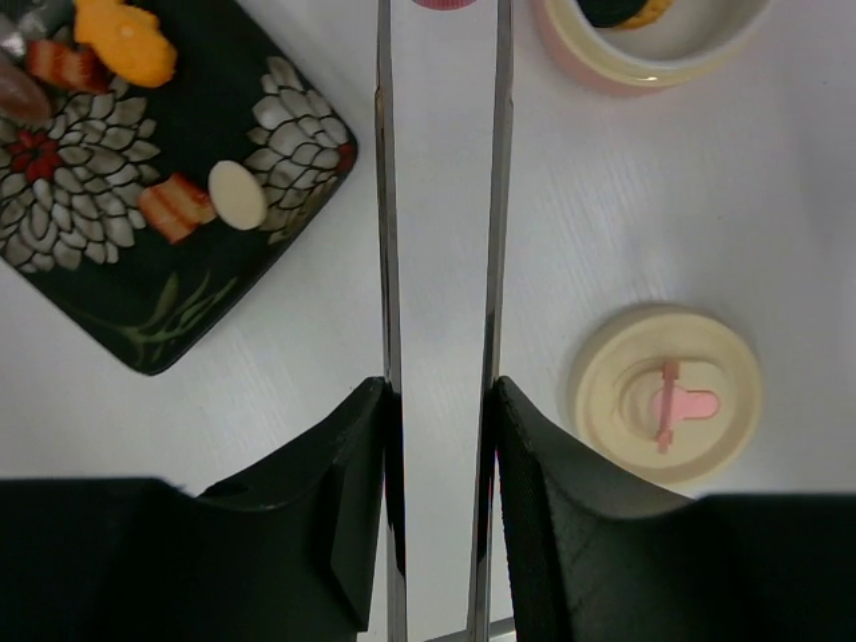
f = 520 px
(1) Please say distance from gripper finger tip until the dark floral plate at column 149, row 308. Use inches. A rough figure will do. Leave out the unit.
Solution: 9
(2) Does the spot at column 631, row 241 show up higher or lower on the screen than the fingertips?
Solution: higher
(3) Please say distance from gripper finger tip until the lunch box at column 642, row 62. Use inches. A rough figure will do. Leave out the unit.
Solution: 8
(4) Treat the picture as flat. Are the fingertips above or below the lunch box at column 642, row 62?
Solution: below
